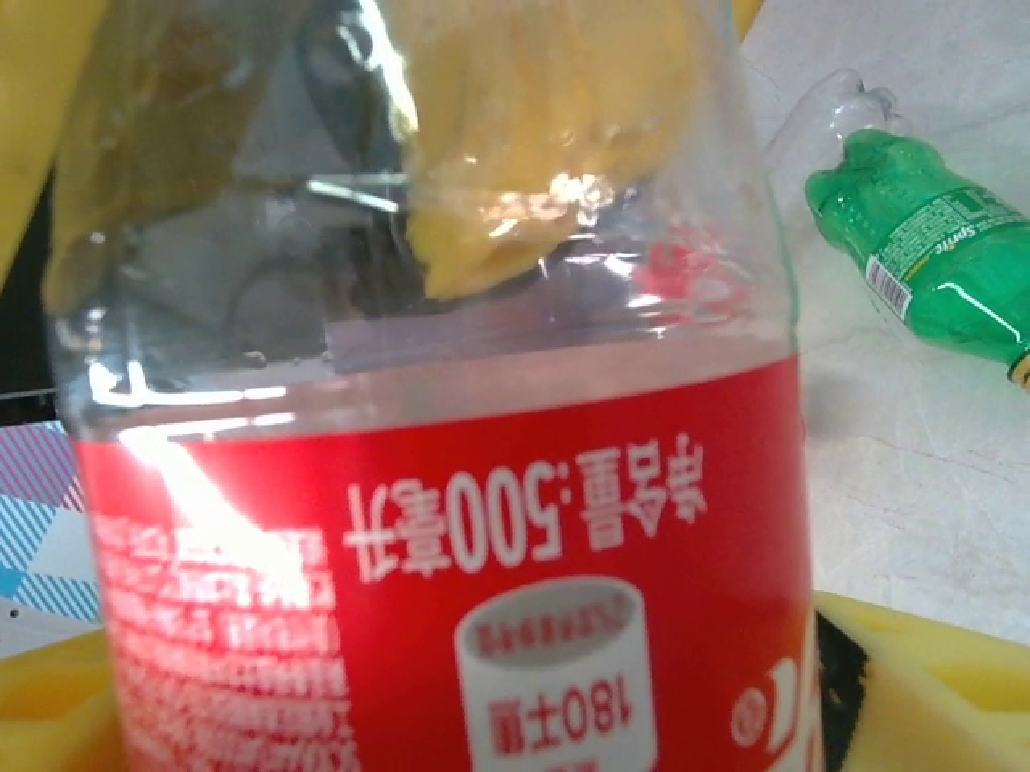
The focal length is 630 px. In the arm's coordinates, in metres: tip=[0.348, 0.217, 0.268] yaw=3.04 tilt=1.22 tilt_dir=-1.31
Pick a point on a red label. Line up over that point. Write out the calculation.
Red label: pixel (451, 613)
Spot straight below the gripper: (517, 626)
Offset right in the image ≈ 0.024 m (measured in the arm's xy plane; from this camera angle, the point appears left of the landing spot)
Offset up in the image ≈ -0.010 m (measured in the arm's xy plane; from this camera angle, the point appears above the landing spot)
Image right, in the arm's axes = (cos(yaw), sin(yaw)) = (cos(3.04), sin(3.04)) = (-0.995, 0.101)
Image up, in the arm's axes = (-sin(yaw), cos(yaw)) = (-0.101, -0.995)
Move = offset right * image right + offset up * image up = 0.024 * (-0.995, 0.101) + (-0.010) * (-0.101, -0.995) = (-0.023, 0.012) m
New position = tip + move = (0.348, 0.217) + (-0.023, 0.012) = (0.325, 0.229) m
Length of the move = sqrt((-0.023)^2 + 0.012^2) = 0.026 m
Lined up before the move (within 0.02 m)? 0.026 >= 0.02, so no
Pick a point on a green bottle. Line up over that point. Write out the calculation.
Green bottle: pixel (926, 259)
Spot straight below the gripper: (517, 626)
Offset right in the image ≈ 0.060 m
Offset up in the image ≈ 0.174 m
Image right, in the arm's axes = (cos(yaw), sin(yaw)) = (cos(3.04), sin(3.04)) = (-0.995, 0.101)
Image up, in the arm's axes = (-sin(yaw), cos(yaw)) = (-0.101, -0.995)
Move = offset right * image right + offset up * image up = 0.060 * (-0.995, 0.101) + 0.174 * (-0.101, -0.995) = (-0.077, -0.167) m
New position = tip + move = (0.348, 0.217) + (-0.077, -0.167) = (0.271, 0.050) m
Length of the move = sqrt((-0.077)^2 + (-0.167)^2) = 0.184 m
Lined up before the move (within 0.02 m)? 0.184 >= 0.02, so no
